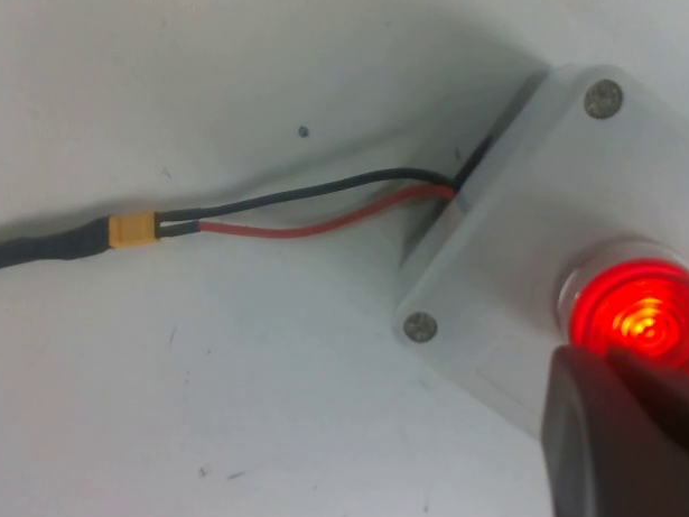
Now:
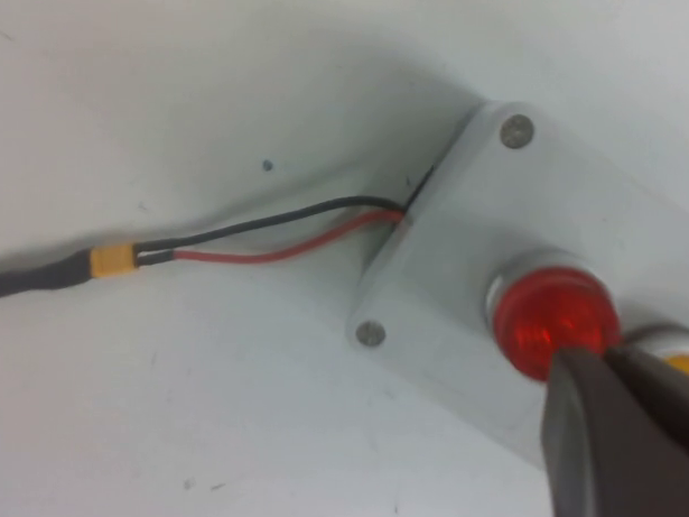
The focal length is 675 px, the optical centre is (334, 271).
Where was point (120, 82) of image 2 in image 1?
[143, 34]
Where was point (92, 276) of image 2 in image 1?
[109, 246]
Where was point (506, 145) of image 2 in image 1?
[590, 115]
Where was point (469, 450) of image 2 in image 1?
[510, 445]
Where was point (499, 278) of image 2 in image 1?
[574, 271]
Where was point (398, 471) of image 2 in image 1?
[431, 464]
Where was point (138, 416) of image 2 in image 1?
[156, 395]
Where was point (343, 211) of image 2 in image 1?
[385, 184]
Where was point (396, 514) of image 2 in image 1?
[427, 508]
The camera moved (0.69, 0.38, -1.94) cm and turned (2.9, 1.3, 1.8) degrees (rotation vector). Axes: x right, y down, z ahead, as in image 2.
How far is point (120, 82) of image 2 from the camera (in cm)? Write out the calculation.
Match in image 1: (143, 34)
Lens distortion: small
Without the rotation = (143, 34) rotated by (-2.9, -1.3, -1.8) degrees = (123, 77)
Disparity in y = 77 − 82 = -5 px, too small to triangulate
Depth by eye ≈ 23.1 cm
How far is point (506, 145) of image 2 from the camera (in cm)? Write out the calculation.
Match in image 1: (590, 115)
Lens distortion: small
Without the rotation = (590, 115) rotated by (-2.9, -1.3, -1.8) degrees = (566, 144)
Disparity in x = 566 − 506 = 60 px
Pixels from centre = 566 − 334 = 232 px
Depth = (focal length × move right − pixels from centre × move ahead) / disparity = (675 × 0.69 − 232 × (-1.94)) / 60 = (465.75 − (-450.08)) / 60 = 915.83 / 60 = 15.3 cm
